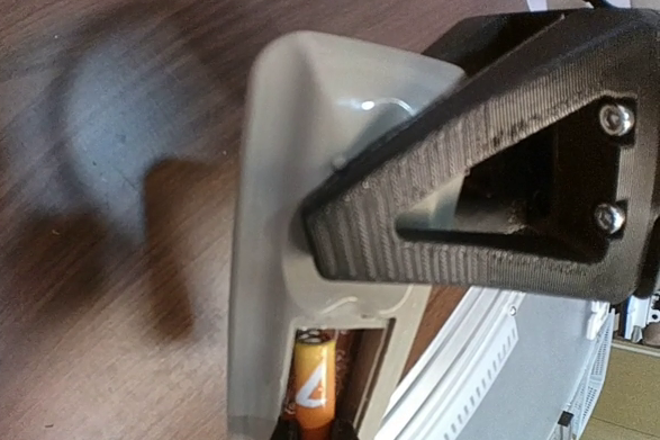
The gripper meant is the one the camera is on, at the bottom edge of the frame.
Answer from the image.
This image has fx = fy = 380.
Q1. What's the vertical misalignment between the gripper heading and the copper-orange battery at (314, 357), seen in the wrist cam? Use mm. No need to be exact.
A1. up: 28

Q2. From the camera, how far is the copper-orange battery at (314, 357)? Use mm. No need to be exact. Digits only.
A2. 83

